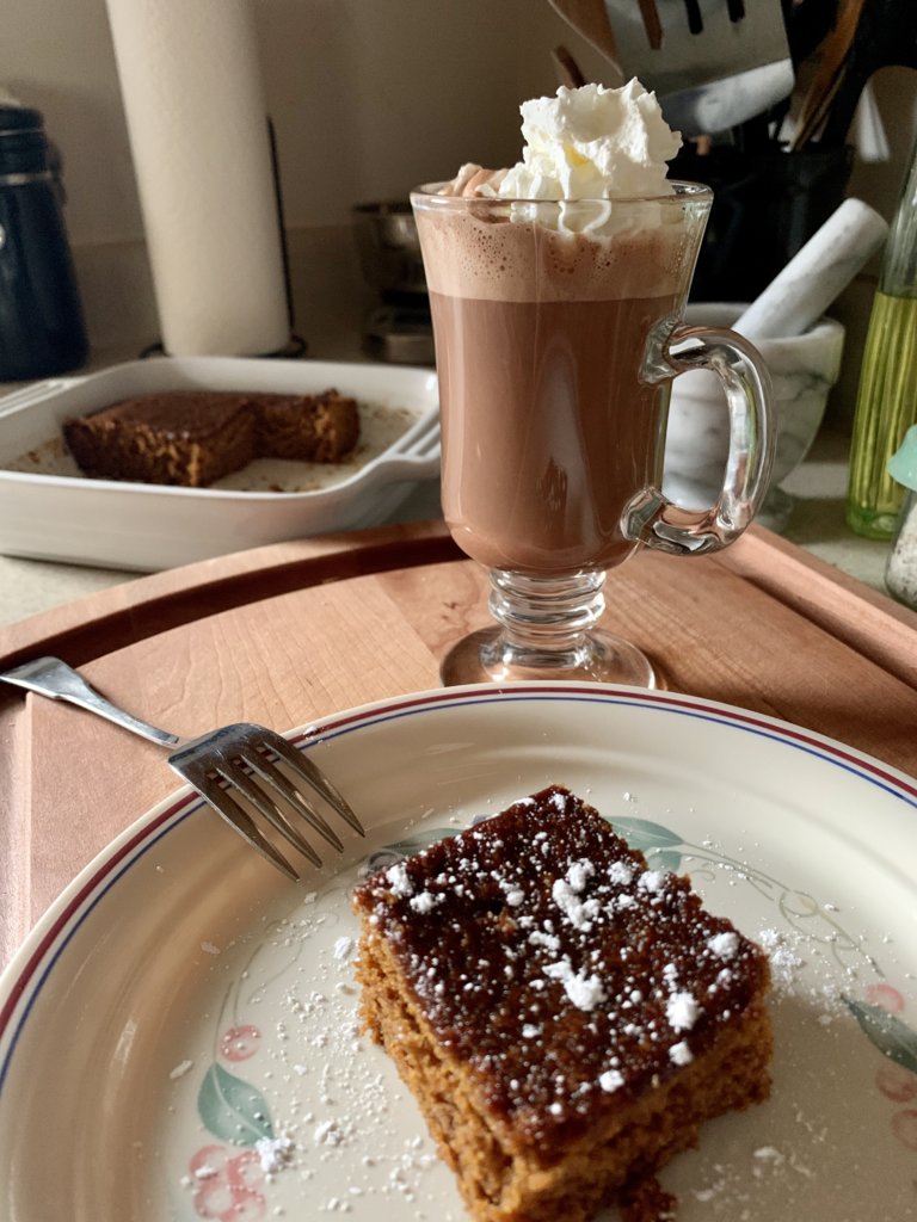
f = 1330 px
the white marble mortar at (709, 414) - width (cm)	9.6
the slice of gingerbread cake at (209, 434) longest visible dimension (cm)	14.1
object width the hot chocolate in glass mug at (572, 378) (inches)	4.0
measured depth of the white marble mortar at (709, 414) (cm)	51.2
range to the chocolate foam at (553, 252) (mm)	385
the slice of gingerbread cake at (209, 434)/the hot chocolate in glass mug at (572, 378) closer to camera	hot chocolate in glass mug
